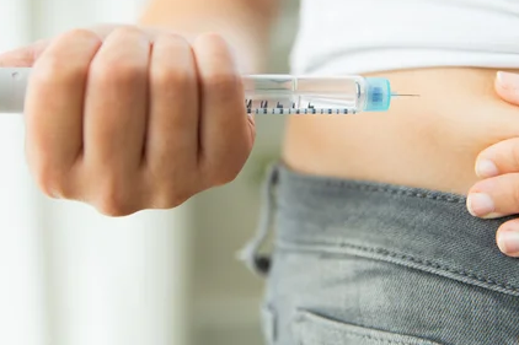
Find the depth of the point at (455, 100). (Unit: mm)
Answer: About 390mm
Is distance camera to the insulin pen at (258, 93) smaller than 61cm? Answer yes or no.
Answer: Yes
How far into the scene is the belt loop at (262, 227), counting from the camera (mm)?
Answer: About 484mm
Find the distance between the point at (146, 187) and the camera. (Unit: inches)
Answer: About 13.3in
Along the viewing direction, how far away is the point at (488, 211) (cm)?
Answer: About 36.5cm
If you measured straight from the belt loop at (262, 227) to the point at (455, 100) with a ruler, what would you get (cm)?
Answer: About 13.0cm
